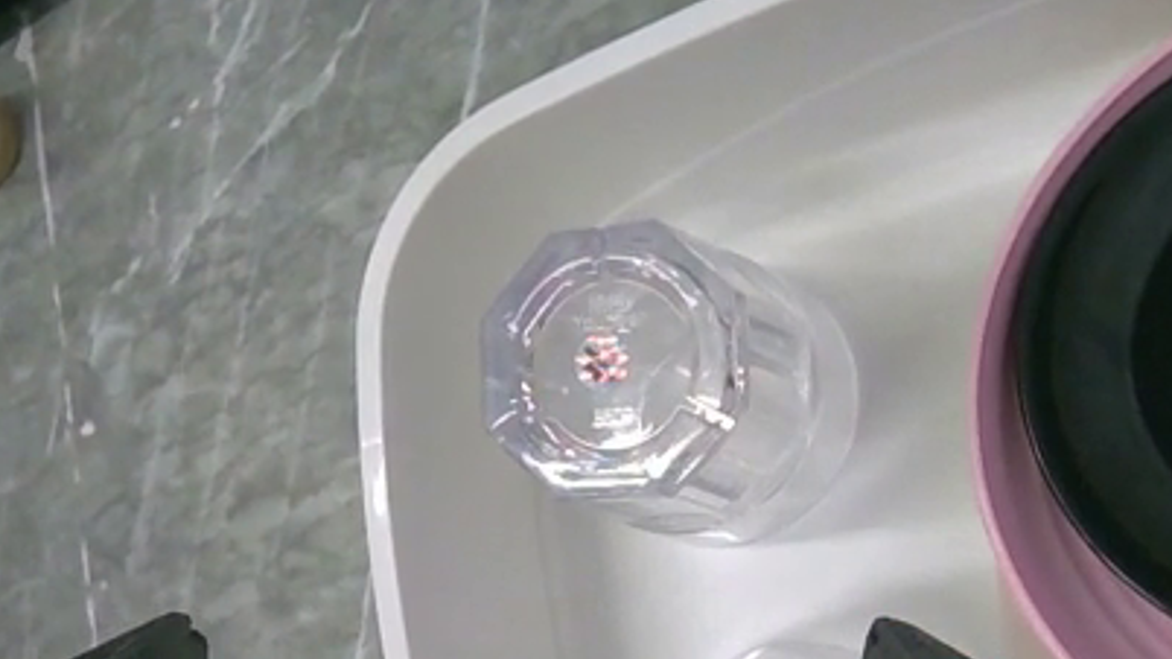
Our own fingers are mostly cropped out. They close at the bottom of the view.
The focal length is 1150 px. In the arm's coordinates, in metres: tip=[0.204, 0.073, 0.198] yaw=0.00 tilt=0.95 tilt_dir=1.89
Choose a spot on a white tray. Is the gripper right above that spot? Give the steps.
White tray: pixel (846, 118)
Where the gripper would land: (840, 568)
Offset right in the image ~ 0.006 m
Offset up in the image ~ 0.121 m
Image right, in the arm's axes = (cos(yaw), sin(yaw)) = (cos(0.00), sin(0.00)) = (1.000, 0.000)
Image up, in the arm's axes = (-sin(yaw), cos(yaw)) = (0.000, 1.000)
Move = offset right * image right + offset up * image up = 0.006 * (1.000, 0.000) + 0.121 * (0.000, 1.000) = (0.006, 0.121) m
Goal = tip + move = (0.204, 0.073) + (0.006, 0.121) = (0.210, 0.194) m
Distance to move = sqrt(0.006**2 + 0.121**2) = 0.121 m
Lined up (within 0.02 m)? 0.121 >= 0.02, so no
